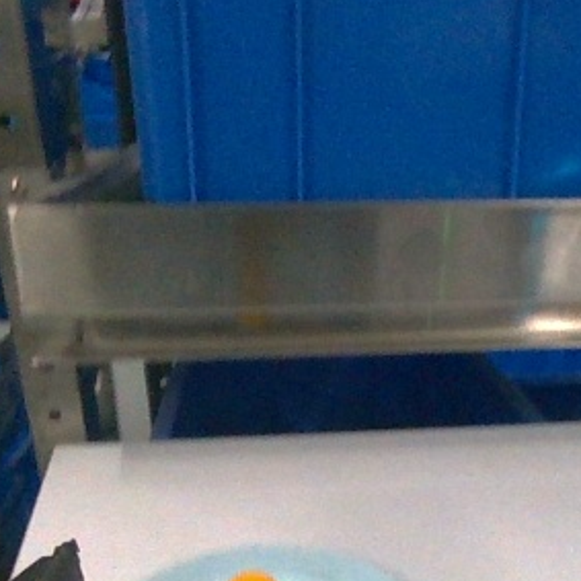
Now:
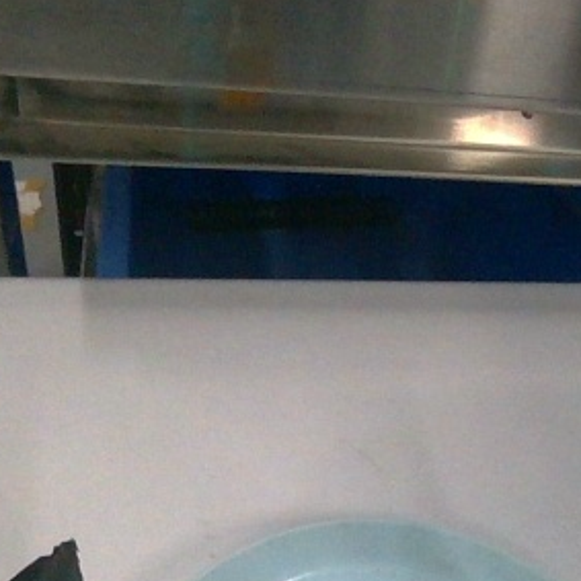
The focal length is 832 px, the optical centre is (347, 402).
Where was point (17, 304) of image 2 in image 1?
[84, 459]
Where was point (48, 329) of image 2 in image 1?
[101, 469]
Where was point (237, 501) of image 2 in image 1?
[201, 550]
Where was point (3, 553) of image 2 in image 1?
hidden
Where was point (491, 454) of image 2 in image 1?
[378, 525]
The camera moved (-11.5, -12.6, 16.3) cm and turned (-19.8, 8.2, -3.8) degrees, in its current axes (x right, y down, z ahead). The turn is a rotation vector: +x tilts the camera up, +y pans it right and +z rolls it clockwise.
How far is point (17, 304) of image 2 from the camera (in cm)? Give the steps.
Same point in image 1: (84, 459)
Lens distortion: small
With the camera's turn undone = (84, 459) rotated by (19.8, -8.2, 3.8) degrees = (-63, 135)
Shift in y = 135 - 304 = -169 px
Pixels from centre = 135 - 402 = -267 px
Depth = (focal length × move down - pixels from centre × move ahead) / shift = (832 × (-12.6) - (-267) × 16.3) / (-169) = (-10483.2 - (-4352.1)) / (-169) = -6131.1 / (-169) = 36.3 cm
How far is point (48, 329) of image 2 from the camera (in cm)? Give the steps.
Same point in image 1: (101, 469)
Lens distortion: small
With the camera's turn undone = (101, 469) rotated by (19.8, -8.2, 3.8) degrees = (-43, 148)
Shift in y = 148 - 329 = -181 px
Pixels from centre = 148 - 402 = -254 px
Depth = (focal length × move down - pixels from centre × move ahead) / shift = (832 × (-12.6) - (-254) × 16.3) / (-181) = (-10483.2 - (-4140.2)) / (-181) = -6343 / (-181) = 35.0 cm
